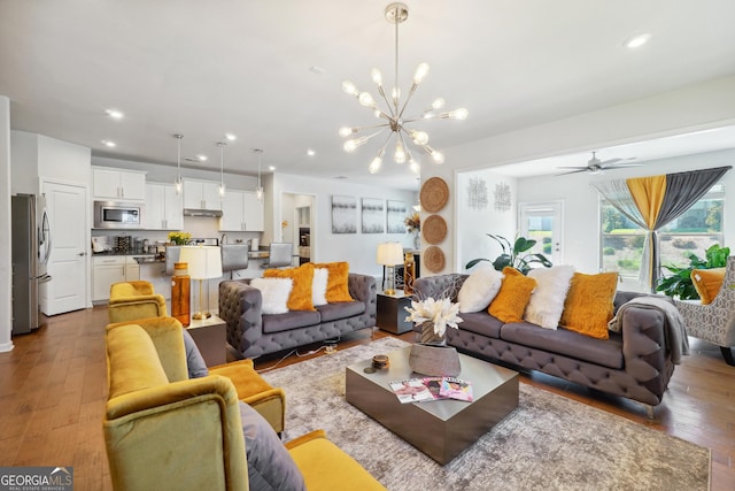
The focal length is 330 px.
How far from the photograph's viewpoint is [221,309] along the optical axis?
11.7 feet

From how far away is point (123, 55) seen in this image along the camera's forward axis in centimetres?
261

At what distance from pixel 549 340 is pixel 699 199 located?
15.2 feet

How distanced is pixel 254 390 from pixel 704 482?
2.38 metres

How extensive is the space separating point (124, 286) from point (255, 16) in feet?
6.47

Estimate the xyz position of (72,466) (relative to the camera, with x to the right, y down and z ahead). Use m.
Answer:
(-1.60, 1.20, 1.78)

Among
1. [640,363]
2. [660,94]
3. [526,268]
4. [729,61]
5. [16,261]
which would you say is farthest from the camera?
[526,268]

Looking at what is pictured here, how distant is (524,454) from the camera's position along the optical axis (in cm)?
188

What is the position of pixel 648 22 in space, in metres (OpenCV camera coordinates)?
(1.89, -1.50, 2.20)

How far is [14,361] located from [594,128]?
6.57 metres

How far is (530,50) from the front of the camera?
2.52 metres

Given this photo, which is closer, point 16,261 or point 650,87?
point 650,87

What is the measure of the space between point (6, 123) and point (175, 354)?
400cm

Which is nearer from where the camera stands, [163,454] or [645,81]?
[163,454]

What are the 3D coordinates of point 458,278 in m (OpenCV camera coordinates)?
(1.11, 0.40, 3.97)

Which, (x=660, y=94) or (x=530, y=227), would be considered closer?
(x=660, y=94)

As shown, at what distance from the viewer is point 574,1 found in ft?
6.58

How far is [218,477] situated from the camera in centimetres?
67

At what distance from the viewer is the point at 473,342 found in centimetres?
326

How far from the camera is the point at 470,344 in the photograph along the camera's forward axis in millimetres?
3299

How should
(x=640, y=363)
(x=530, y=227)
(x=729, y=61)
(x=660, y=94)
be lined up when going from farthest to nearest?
(x=530, y=227)
(x=660, y=94)
(x=729, y=61)
(x=640, y=363)

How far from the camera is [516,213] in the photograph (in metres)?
7.05

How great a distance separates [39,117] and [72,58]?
2.11 meters
